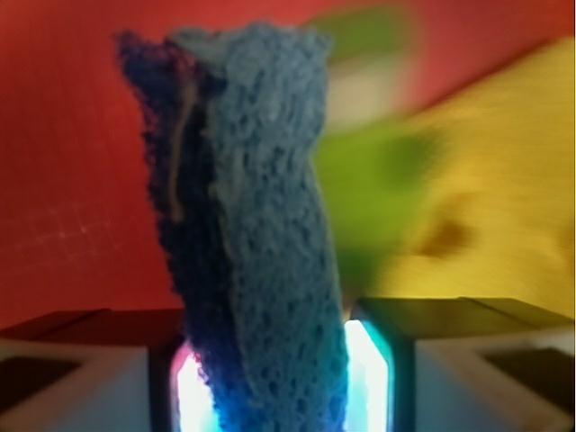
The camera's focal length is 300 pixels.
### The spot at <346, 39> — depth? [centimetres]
About 9.0 cm.

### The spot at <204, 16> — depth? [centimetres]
About 8.5 cm.

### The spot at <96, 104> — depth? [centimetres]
About 8.7 cm.

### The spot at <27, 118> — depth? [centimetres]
About 8.6 cm.

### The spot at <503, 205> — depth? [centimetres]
About 9.9 cm.

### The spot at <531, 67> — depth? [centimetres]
About 8.8 cm.

